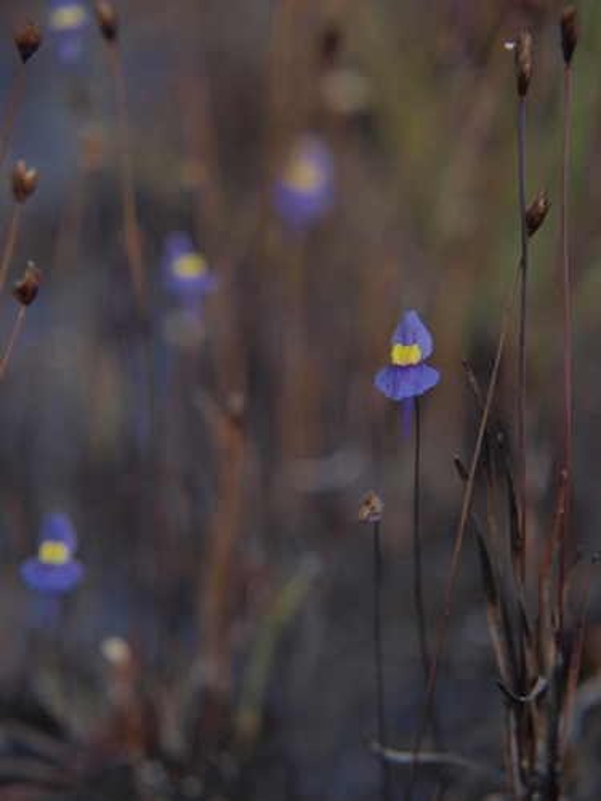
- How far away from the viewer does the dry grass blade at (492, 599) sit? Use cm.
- The camera is 11.2 cm from the dry grass blade at (492, 599).
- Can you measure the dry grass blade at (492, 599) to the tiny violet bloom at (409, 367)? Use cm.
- Approximately 2.9 cm.
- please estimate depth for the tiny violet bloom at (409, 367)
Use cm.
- 9.8 cm from the camera.
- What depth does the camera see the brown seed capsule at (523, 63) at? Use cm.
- Approximately 9.4 cm.
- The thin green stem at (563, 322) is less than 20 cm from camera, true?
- yes
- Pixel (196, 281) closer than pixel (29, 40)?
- no
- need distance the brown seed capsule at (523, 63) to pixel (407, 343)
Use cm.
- Somewhere around 2.6 cm.
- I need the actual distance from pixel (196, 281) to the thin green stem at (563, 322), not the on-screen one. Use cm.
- Straight line: 6.3 cm.
